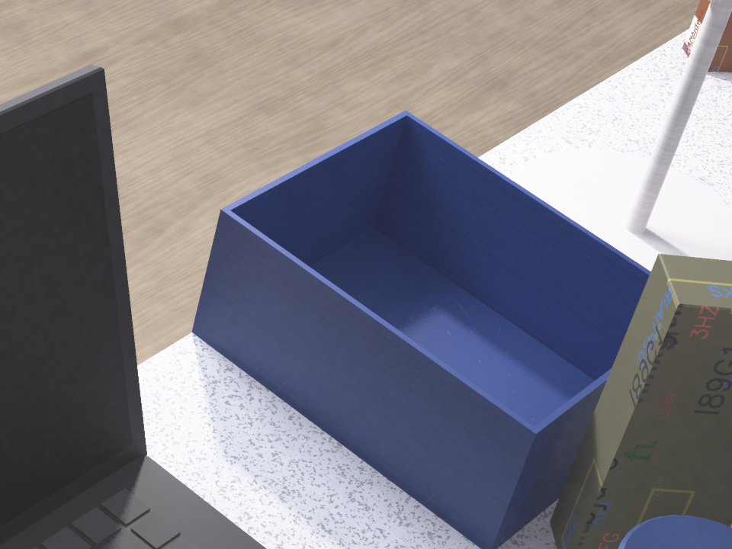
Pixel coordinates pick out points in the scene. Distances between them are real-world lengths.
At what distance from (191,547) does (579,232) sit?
277 mm

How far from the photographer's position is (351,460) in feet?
3.414

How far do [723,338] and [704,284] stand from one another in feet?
0.082

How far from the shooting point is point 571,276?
1.109m

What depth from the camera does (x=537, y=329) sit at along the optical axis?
1138 millimetres

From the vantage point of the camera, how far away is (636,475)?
3.191 feet

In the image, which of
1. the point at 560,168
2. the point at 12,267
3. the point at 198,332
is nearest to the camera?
the point at 12,267

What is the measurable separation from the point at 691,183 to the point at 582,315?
0.641ft

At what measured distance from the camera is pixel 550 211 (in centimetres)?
110.1

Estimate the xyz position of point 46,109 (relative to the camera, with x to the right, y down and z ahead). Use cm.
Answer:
(-13.4, -6.9, 88.8)

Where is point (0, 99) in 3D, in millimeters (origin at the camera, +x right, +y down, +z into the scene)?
(-418, -200, 2419)

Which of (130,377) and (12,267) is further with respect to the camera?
(130,377)

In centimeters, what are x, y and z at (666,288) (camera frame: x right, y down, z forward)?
(13.1, 0.6, 92.0)

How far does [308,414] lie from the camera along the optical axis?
1054 mm

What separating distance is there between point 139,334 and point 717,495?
4.068 feet

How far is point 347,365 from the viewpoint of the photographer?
3.356ft

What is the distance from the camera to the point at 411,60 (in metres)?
2.683

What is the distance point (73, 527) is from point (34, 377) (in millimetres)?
75

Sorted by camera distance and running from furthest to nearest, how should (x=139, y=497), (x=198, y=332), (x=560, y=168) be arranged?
(x=560, y=168)
(x=198, y=332)
(x=139, y=497)

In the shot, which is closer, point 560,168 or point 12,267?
point 12,267

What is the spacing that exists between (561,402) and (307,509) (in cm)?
16.9

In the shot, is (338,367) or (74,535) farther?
(338,367)

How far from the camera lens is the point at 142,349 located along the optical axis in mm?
2146
